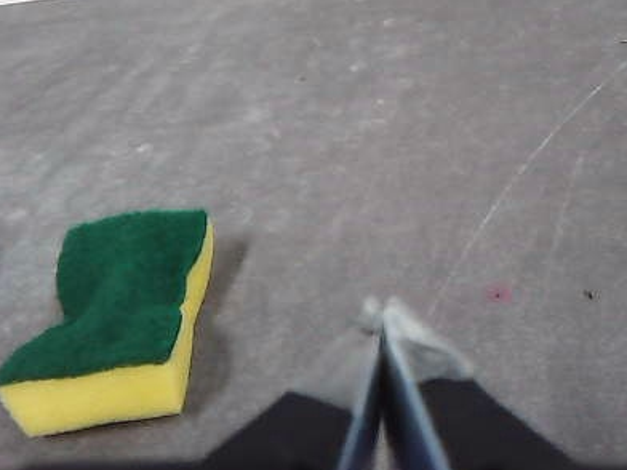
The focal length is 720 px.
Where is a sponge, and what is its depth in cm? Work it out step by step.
Location: (135, 270)
Endpoints: (81, 427), (125, 214)
Span in the image = sqrt((125 - 81)**2 + (427 - 214)**2) = 217 px
True span ~ 9.7 cm
Distance from the camera = focal length * true span / span in the image = 720 * 9.7 / 217 = 32.2 cm
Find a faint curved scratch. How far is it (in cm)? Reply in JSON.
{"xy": [615, 74], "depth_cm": 45.4}
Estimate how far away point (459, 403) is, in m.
0.092
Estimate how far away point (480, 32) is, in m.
0.544
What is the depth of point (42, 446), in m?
0.278
